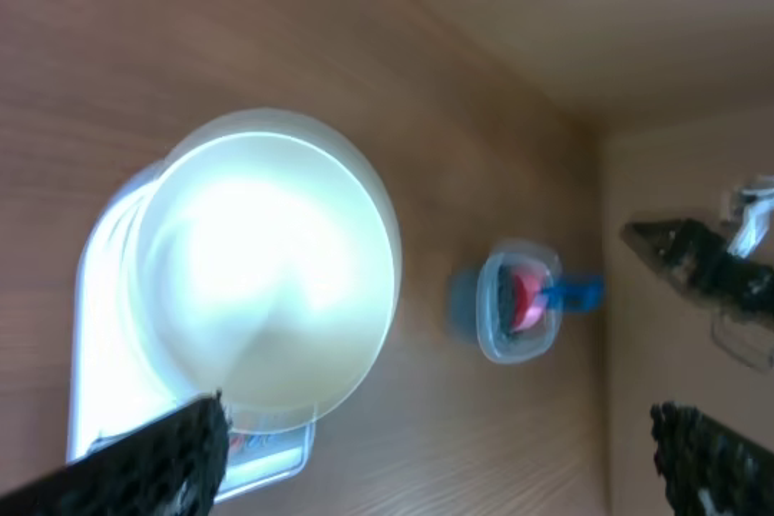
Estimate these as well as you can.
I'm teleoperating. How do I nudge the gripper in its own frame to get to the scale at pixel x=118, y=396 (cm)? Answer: Left 18.8 cm; down 11.1 cm; forward 12.8 cm.
